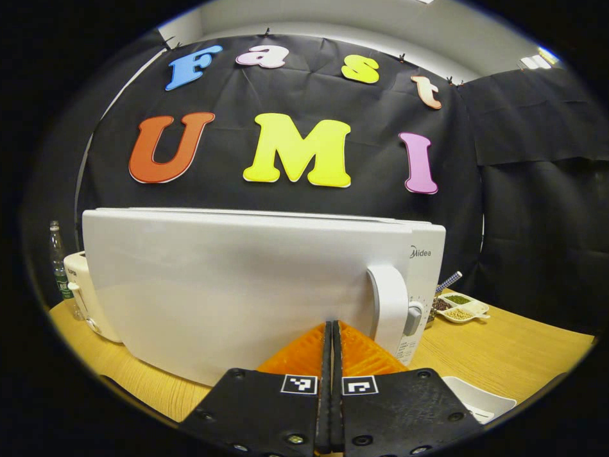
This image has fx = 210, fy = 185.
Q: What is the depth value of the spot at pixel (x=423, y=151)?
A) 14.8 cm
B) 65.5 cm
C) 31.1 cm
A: B) 65.5 cm
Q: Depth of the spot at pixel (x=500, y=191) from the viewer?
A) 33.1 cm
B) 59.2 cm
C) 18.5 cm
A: B) 59.2 cm
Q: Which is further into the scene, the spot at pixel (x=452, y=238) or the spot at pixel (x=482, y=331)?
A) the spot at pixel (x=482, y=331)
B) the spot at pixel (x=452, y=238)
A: B) the spot at pixel (x=452, y=238)
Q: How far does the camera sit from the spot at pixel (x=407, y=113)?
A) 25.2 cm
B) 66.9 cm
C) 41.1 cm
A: B) 66.9 cm
